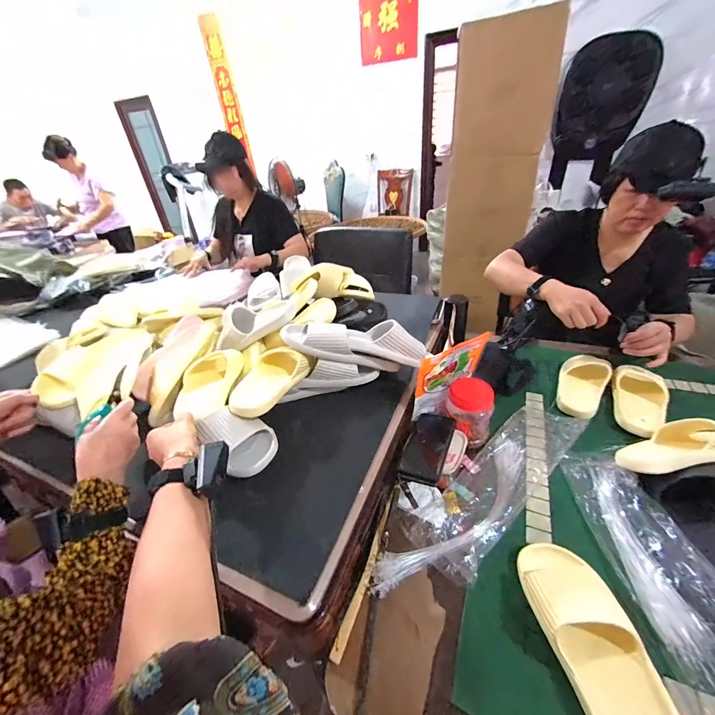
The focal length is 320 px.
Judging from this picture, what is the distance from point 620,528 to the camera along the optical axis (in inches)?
20.25

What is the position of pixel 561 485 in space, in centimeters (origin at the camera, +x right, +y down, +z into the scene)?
(38.8, 24.4, 60.7)

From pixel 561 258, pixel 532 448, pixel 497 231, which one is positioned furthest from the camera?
pixel 497 231

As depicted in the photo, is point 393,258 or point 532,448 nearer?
point 532,448

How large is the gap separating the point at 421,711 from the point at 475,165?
6.753 ft

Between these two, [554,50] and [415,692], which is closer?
[415,692]

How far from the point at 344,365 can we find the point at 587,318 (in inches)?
22.47

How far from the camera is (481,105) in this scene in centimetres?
165.0

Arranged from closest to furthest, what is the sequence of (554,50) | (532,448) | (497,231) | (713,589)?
(713,589), (532,448), (554,50), (497,231)

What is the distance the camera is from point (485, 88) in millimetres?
1591

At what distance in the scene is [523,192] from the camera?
5.586 feet

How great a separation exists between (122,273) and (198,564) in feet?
4.804

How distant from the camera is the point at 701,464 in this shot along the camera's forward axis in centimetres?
54.6

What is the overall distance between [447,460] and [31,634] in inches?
24.00

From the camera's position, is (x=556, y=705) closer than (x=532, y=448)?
Yes

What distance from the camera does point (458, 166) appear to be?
1752 millimetres

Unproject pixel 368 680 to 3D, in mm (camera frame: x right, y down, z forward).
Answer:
(14, 421, 415)

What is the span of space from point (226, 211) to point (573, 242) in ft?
4.881

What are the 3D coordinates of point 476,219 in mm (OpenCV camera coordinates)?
(703, -814, 1881)

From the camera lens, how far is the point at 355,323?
80.1 cm

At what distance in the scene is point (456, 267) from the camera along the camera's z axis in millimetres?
2097

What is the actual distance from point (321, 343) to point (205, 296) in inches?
30.50

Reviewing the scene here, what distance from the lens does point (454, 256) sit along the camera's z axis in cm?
207.4
